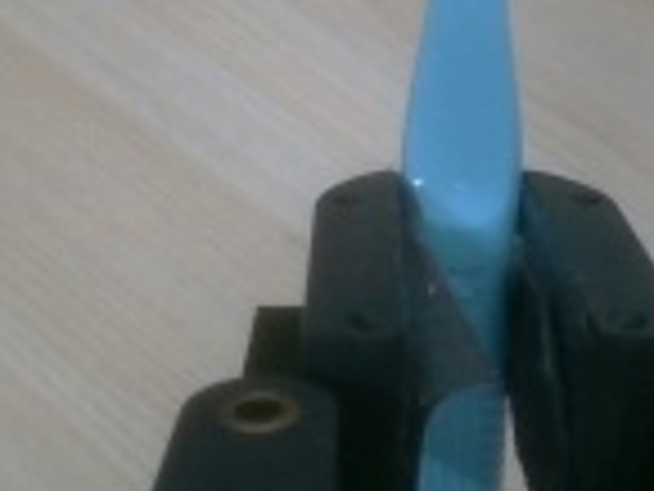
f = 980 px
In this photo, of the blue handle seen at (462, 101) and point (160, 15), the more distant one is point (160, 15).
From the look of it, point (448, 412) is 3.4 inches from the camera.
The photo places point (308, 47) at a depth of 7.9 inches.
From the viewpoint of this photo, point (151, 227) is 7.5 inches away.
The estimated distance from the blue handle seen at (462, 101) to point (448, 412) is 1.1 inches.
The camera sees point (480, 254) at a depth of 3.3 inches.
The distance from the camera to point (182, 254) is 7.4 inches.
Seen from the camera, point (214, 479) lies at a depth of 2.4 inches.
